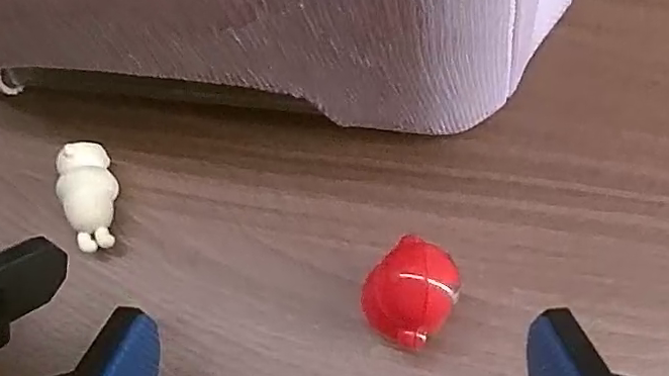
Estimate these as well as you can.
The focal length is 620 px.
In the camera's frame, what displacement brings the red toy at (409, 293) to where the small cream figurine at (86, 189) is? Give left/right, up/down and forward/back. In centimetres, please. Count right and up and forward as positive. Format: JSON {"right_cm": -9.4, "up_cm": 2.0, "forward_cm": 4.3}
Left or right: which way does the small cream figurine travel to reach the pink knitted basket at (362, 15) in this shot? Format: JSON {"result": "right"}
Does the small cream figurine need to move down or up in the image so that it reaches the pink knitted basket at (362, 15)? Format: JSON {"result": "up"}
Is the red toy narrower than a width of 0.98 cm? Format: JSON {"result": false}
